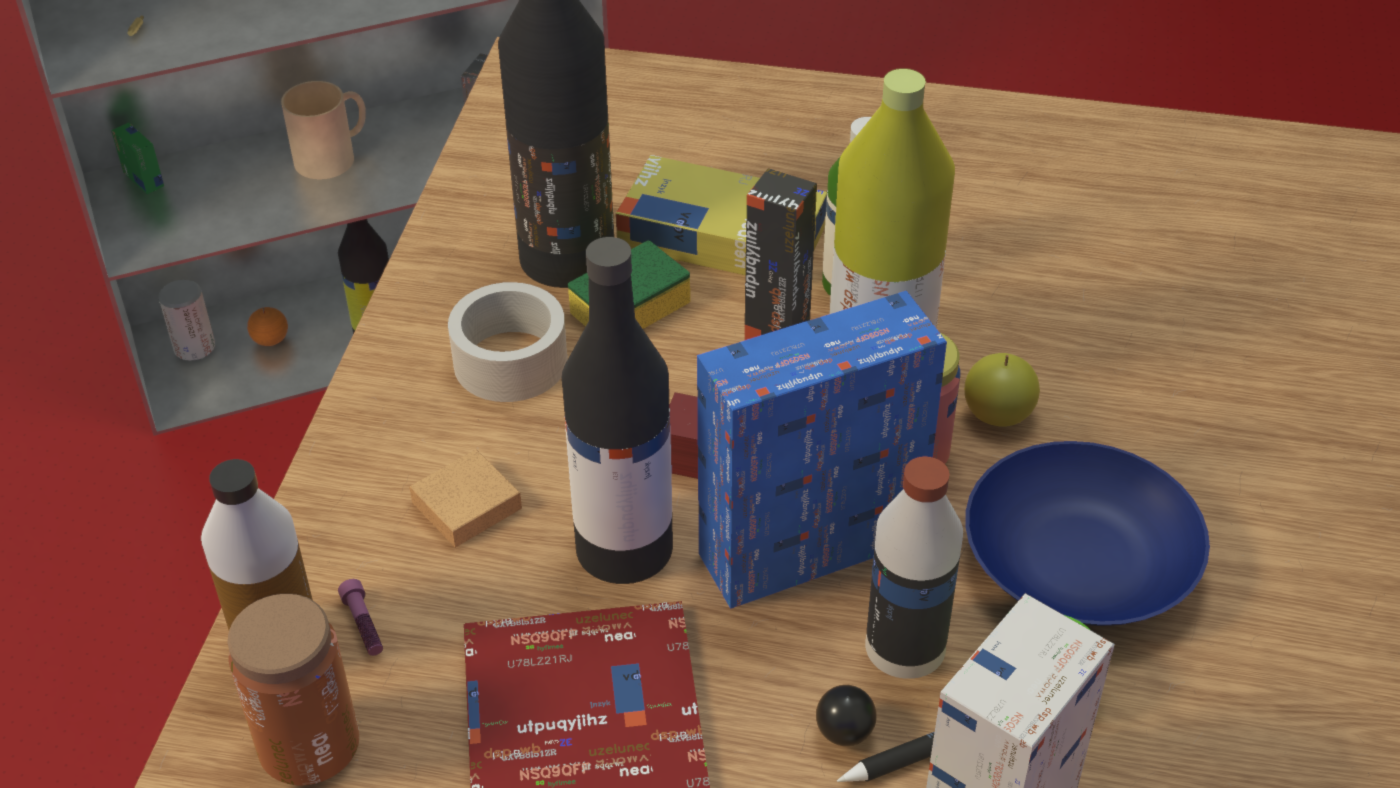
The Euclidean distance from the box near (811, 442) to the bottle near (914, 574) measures 0.4 feet.
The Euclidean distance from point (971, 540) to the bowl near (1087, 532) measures 0.4 feet.
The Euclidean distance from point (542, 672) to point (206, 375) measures 5.6 feet.
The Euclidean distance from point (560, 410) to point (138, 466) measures 4.7 feet.
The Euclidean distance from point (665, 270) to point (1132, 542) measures 1.5 feet.
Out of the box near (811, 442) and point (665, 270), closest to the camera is the box near (811, 442).
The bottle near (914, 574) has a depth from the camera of 4.1 feet.
